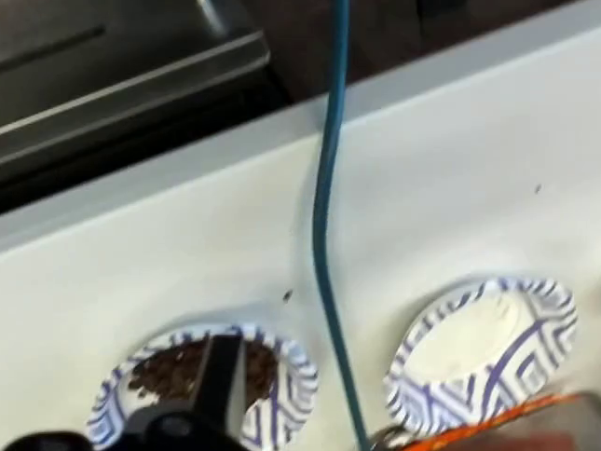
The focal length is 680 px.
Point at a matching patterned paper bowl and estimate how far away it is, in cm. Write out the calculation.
Pixel: (500, 323)
Edges: (385, 381), (576, 322)
Size in pixels = sqrt((576 - 385)**2 + (381 - 322)**2) = 200 px
Physical size ~ 14.6 cm
Distance = focal length * physical size / size in pixels = 680 * 14.6 / 200 = 49.6 cm
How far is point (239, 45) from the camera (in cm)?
39.1
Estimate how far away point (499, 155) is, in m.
0.415
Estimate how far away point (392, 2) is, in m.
0.518
